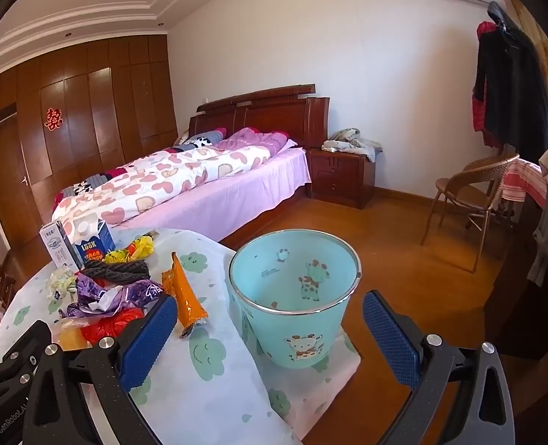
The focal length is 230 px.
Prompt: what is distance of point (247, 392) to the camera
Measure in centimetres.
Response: It's 20.8 cm away.

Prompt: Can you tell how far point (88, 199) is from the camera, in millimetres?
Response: Depth: 1006 mm.

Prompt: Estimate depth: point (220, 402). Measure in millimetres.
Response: Roughly 178 mm from the viewpoint.

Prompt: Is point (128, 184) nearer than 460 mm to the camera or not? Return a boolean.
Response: false

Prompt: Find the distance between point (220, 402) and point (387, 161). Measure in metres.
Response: 2.191 m or so.

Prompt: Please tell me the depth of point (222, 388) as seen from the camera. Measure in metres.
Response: It's about 0.191 m away.

